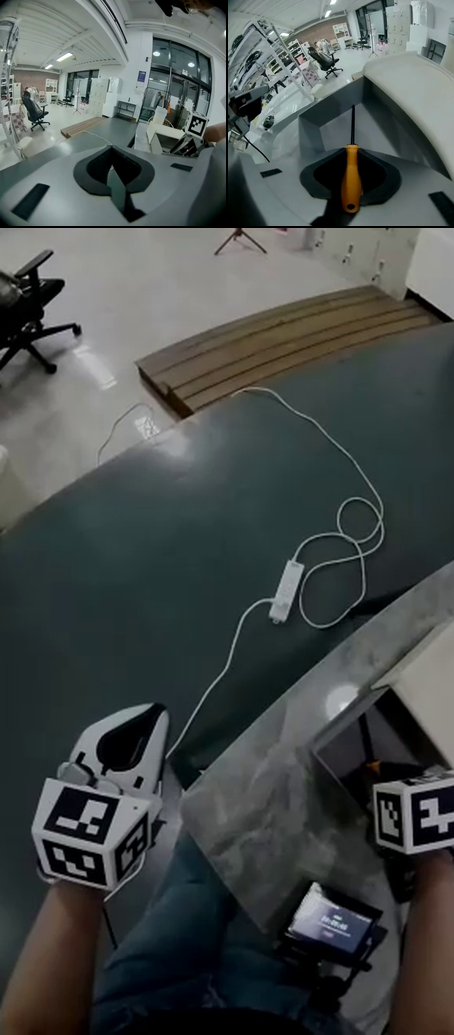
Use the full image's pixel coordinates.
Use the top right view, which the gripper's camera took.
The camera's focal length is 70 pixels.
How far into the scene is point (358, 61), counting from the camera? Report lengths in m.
roughly 2.522 metres

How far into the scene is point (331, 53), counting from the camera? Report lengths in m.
roughly 1.764 metres

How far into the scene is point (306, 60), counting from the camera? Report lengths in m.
roughly 4.661 metres

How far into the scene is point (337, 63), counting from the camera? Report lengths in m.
roughly 3.003 metres

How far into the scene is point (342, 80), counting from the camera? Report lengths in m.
roughly 2.065 metres

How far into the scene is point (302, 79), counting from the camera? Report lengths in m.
roughly 1.499 metres

